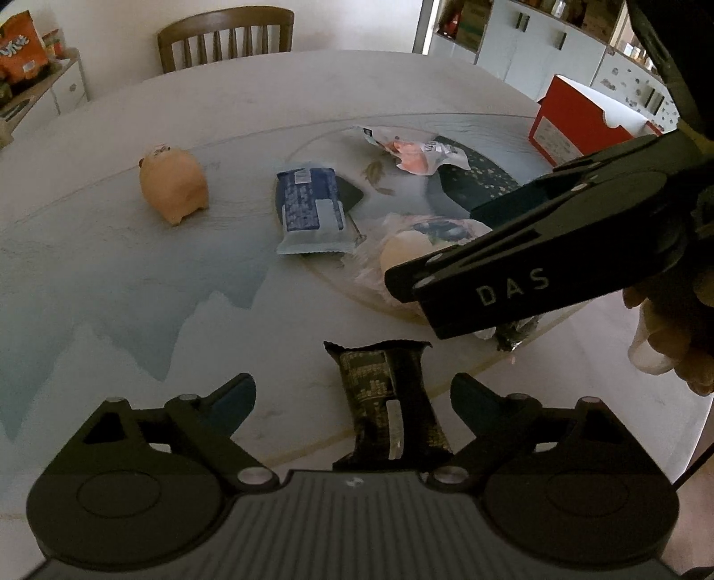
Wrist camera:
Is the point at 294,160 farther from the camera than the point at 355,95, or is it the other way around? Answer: the point at 355,95
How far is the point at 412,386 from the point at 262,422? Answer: 78 mm
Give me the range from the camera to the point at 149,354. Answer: 168 mm
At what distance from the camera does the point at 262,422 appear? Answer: 158 mm
